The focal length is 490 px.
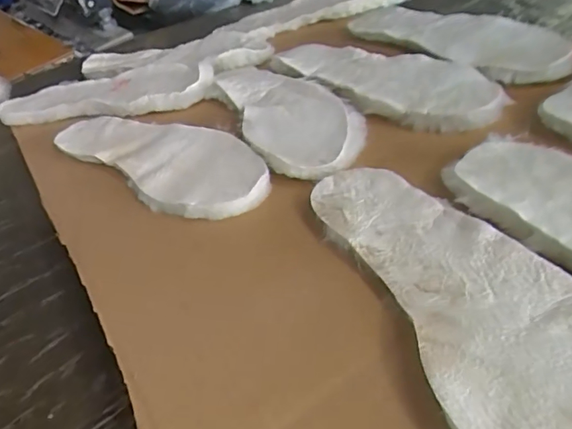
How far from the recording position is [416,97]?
0.436 metres

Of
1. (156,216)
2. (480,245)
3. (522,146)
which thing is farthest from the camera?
(156,216)

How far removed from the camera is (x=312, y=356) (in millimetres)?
278

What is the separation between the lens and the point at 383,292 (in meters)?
0.291

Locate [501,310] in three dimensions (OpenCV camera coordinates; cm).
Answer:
(11.0, 4.9, 25.0)

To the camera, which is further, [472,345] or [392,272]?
[392,272]

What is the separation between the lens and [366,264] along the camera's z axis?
30.6 centimetres

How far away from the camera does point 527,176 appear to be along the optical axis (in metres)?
0.319

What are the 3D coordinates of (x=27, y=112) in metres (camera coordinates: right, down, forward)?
(-0.321, -0.126, 0.608)

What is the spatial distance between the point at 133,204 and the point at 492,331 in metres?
0.315

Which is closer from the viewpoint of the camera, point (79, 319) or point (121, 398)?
point (121, 398)

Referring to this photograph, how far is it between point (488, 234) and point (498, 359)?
3.31 inches

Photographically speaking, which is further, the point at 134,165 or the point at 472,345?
the point at 134,165

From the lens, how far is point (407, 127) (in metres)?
0.431

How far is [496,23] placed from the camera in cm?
51.1

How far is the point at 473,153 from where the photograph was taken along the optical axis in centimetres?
35.6

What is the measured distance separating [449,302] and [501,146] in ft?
0.484

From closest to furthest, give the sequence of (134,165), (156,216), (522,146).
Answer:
(522,146), (156,216), (134,165)

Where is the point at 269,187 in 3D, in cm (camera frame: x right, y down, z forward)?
(-1.4, -2.3, 40.2)

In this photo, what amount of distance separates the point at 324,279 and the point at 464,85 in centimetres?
23.0

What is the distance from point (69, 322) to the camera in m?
0.418

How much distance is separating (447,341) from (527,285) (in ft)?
0.184

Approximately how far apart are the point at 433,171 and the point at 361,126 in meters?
0.084
